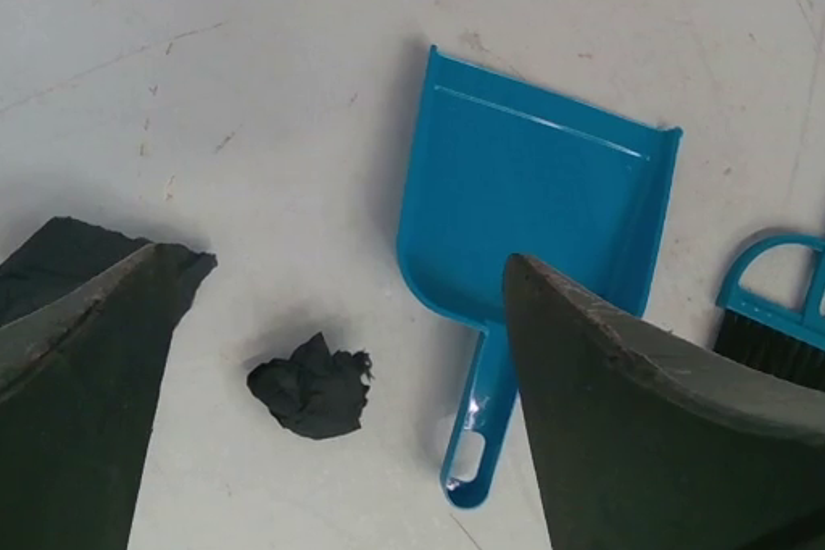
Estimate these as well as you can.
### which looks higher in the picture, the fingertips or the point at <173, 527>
the fingertips

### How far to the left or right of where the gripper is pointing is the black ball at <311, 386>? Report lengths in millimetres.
10 millimetres left

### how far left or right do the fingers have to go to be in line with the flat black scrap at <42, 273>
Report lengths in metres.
0.110 metres left

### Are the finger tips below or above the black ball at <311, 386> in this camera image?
above

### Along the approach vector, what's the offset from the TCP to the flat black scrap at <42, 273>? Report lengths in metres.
~0.058 metres

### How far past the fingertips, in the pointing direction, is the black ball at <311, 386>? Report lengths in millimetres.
~31 millimetres

